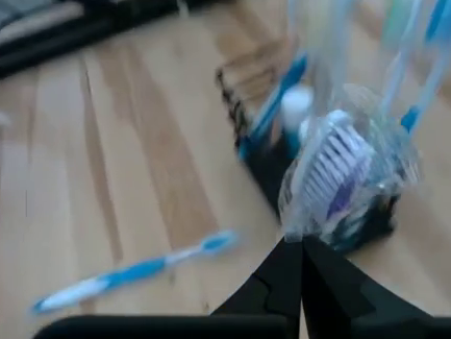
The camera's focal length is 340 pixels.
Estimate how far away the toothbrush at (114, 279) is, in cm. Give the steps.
Physical span ≈ 18.3 cm
Endpoints: (33, 308), (237, 236)
Apparent span = √((237 - 33)² + (308 - 236)²) = 216 px
Distance = focal length × physical span / apparent span = 340 × 18.3 / 216 = 28.8 cm
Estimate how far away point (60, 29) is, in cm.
51.8
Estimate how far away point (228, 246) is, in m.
0.296
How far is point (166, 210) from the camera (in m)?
0.327
